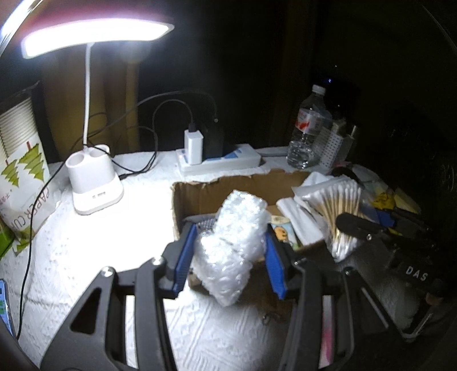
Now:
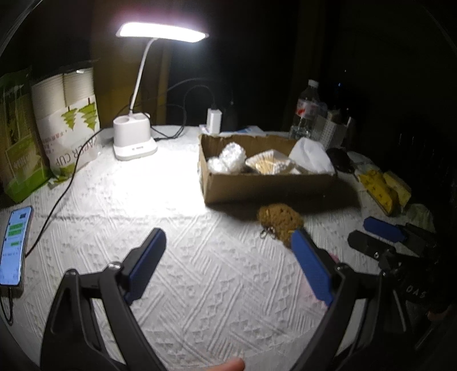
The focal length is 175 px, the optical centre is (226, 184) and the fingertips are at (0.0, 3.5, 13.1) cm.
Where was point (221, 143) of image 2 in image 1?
[203, 190]
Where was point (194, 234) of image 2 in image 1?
[181, 332]
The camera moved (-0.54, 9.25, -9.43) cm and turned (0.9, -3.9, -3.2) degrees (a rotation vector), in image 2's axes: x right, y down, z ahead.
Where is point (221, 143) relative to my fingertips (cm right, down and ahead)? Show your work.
Match in image 1: (203, 190)
Lens distortion: small
Corrected for the turn = (203, 190) rotated by (-0.9, 3.9, 3.2) degrees = (215, 192)
Parallax in y = 192 - 143 = 49 px
Pixels from centre = 192 - 184 = 8 px
Depth = (focal length · move down - pixels from centre · move ahead) / parallax = (175 · 9.25 - 8 · (-9.43)) / 49 = (1618.75 - (-75.44)) / 49 = 1694.19 / 49 = 34.6 cm
Right of the camera ≈ -1.2 cm
Down from the camera ≈ -8.3 cm
From the fingertips = (right, down, depth) - fingertips = (-1.2, -8.3, 34.6) - (0.0, 3.5, 13.1) = (-1.2, -11.8, 21.5) cm
Would closing now pinch that exact spot? no
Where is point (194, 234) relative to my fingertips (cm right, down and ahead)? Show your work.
Match in image 1: (181, 332)
Lens distortion: too large to triangulate
Depth ≈ 23.0 cm
Right of the camera ≈ -4.4 cm
Down from the camera ≈ 6.9 cm
From the fingertips = (right, down, depth) - fingertips = (-4.4, 6.9, 23.0) - (0.0, 3.5, 13.1) = (-4.4, 3.4, 9.9) cm
Would closing now pinch that exact spot? no
